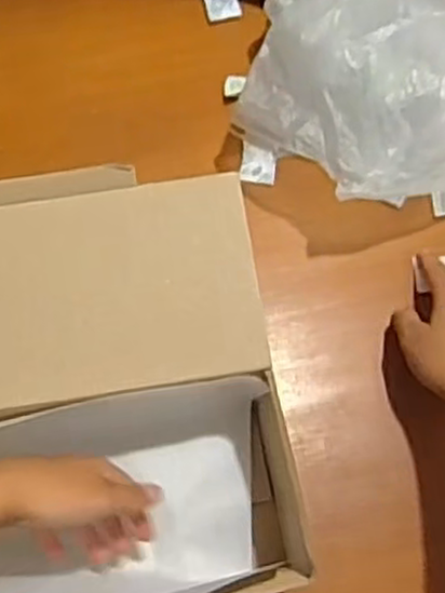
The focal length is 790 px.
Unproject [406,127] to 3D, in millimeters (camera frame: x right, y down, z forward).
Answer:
(131, -119, 595)

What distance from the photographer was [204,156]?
675 mm

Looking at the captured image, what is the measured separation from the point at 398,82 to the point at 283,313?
0.19 m

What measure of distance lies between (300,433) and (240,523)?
0.280 ft

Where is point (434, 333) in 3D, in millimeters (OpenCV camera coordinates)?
(150, 27, 577)

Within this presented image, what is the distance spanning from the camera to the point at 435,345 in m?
0.57

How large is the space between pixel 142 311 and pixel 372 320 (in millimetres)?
199

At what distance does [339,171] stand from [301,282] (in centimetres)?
9.8

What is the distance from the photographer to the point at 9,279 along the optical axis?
0.54m

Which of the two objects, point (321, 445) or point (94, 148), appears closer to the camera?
point (321, 445)

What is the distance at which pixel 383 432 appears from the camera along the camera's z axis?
610 mm

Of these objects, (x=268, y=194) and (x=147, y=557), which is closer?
(x=147, y=557)

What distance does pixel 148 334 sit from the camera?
1.766ft

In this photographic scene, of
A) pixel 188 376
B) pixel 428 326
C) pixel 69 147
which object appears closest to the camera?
pixel 188 376

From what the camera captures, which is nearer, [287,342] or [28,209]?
[28,209]

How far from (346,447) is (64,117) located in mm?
355

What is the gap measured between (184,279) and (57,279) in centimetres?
8.6

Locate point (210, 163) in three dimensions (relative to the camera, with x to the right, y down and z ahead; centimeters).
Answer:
(-1.1, -10.9, 67.4)

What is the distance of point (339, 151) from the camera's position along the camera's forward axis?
0.59 meters

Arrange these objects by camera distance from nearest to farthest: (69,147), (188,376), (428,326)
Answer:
(188,376) < (428,326) < (69,147)

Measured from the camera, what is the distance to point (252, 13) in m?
0.72

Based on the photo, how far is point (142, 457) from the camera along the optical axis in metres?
0.57

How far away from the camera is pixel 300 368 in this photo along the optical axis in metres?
0.62
